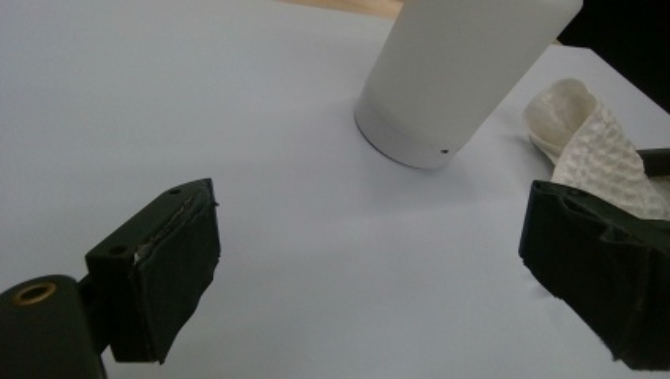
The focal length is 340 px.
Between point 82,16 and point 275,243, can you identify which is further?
point 82,16

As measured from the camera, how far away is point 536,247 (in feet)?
0.291

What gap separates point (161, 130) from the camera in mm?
191

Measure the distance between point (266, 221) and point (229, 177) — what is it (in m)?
0.033

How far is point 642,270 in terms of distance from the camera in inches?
2.45

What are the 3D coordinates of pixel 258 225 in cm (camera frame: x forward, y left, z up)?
(17.5, 3.9, -1.8)

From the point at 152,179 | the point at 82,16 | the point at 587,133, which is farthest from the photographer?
the point at 587,133

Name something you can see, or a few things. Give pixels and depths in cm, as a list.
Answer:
- cylinder [459,71]: 18.4 cm

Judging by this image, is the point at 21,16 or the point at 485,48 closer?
the point at 485,48

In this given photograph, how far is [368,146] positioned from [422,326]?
0.121 meters

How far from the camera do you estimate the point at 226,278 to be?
15.4 centimetres

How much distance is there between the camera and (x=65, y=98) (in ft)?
0.602

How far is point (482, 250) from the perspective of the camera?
0.705 ft

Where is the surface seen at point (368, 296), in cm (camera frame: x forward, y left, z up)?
(17.2, -1.7, -5.3)

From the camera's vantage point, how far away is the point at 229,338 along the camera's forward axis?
14.1 cm

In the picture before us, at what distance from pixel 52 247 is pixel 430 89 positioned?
0.646 ft

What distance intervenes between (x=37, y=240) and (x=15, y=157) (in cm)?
4.7

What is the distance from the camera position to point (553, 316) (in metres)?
0.202
